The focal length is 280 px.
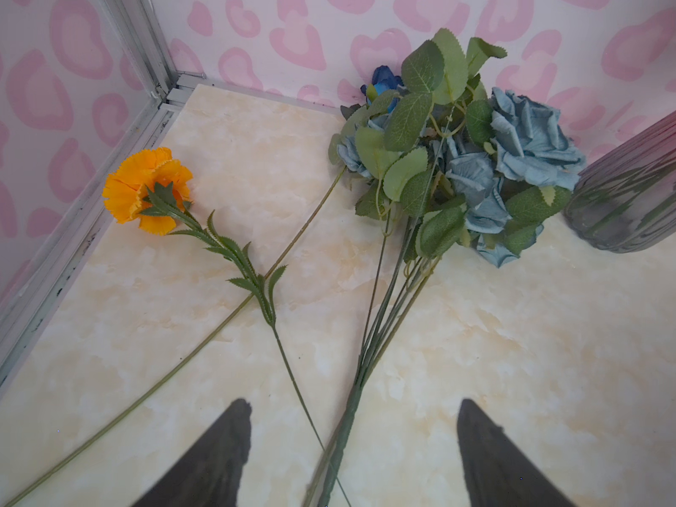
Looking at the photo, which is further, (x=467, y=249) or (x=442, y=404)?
(x=467, y=249)

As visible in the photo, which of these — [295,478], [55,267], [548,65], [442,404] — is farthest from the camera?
[548,65]

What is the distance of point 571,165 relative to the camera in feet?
0.701

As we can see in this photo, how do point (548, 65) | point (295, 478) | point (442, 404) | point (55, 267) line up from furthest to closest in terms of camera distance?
point (548, 65) → point (55, 267) → point (442, 404) → point (295, 478)

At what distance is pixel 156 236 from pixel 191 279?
58 mm

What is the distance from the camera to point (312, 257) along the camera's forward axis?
0.284m

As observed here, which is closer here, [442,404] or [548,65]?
[442,404]

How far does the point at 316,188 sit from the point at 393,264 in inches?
4.62

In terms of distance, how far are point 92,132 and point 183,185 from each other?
0.516 ft

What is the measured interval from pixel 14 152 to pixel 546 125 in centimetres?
45.9

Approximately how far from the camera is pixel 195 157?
1.067 ft

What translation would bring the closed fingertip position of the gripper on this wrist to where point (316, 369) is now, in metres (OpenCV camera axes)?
(-0.022, 0.040, 0.146)

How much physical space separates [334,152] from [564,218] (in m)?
0.288

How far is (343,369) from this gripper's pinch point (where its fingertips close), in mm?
153

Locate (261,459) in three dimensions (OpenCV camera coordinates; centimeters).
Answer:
(-5.6, 14.2, 21.1)

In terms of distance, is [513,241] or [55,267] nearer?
[513,241]

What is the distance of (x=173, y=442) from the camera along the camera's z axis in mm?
212

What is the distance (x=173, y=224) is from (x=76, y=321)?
10.3 cm

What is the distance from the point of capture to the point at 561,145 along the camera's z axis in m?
0.212

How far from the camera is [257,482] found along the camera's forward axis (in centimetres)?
20.5

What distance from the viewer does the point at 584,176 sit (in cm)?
30.5

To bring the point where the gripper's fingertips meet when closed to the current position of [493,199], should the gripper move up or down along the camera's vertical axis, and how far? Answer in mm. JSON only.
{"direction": "up", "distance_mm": 94}

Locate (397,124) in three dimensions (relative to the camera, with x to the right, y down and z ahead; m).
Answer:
(0.046, -0.093, 0.216)

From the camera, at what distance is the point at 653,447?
0.232 meters

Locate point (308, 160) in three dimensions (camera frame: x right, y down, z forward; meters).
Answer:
(-0.034, -0.102, 0.337)

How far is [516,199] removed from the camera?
0.757 ft

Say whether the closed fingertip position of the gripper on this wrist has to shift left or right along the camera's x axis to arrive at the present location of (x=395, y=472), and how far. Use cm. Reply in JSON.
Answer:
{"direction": "right", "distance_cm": 4.0}
